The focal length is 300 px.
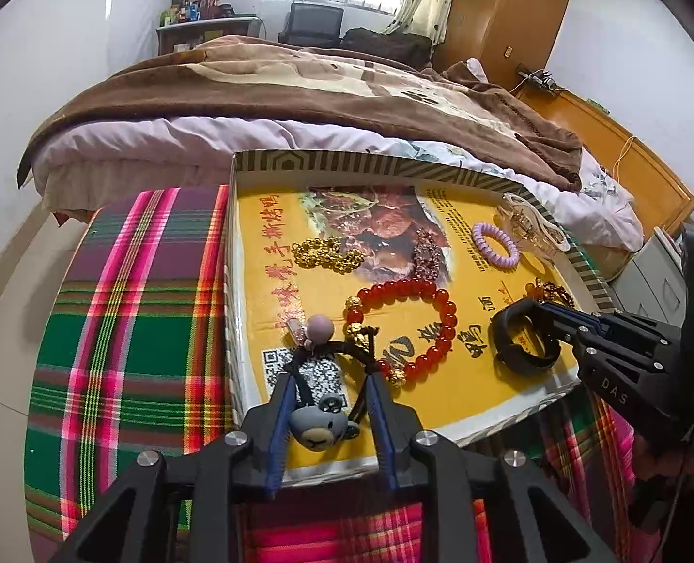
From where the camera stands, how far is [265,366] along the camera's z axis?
142 millimetres

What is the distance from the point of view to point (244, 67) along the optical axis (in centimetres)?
60.4

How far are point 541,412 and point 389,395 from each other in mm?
141

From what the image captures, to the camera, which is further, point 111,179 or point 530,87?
point 530,87

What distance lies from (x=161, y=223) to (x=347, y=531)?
0.765ft

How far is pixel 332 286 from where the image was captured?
183 mm

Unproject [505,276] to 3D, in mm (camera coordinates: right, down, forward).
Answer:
(136, -6, 230)

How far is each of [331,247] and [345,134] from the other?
355 mm

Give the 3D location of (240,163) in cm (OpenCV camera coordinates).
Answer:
(-8.5, -9.8, 21.9)

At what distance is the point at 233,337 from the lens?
0.136 metres

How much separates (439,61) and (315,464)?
8.916ft

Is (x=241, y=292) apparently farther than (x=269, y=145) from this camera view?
No

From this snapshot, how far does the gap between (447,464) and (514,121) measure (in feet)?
5.165

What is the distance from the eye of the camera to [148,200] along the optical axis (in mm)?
207

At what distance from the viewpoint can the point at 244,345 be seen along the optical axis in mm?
147

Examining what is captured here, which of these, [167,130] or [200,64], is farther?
[200,64]

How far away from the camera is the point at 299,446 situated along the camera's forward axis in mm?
120

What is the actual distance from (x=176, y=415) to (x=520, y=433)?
198mm

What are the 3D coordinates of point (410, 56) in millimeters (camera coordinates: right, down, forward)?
(508, -1746, 1771)

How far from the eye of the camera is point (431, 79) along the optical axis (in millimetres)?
1476

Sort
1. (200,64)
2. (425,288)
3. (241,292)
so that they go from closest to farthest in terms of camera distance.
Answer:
(241,292)
(425,288)
(200,64)

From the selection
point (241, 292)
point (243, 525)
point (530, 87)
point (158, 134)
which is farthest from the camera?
point (530, 87)

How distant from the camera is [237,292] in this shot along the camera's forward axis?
0.543 ft
